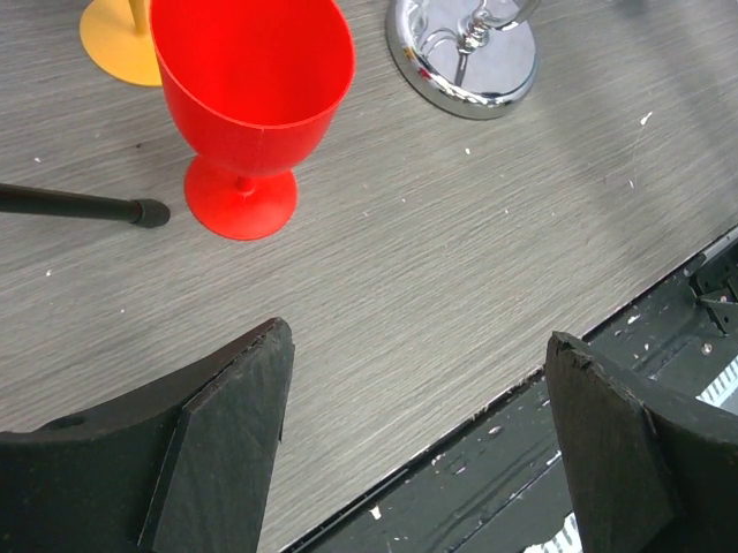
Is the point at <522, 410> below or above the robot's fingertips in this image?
below

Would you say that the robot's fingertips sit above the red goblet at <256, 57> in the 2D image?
no

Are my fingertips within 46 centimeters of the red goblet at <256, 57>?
yes

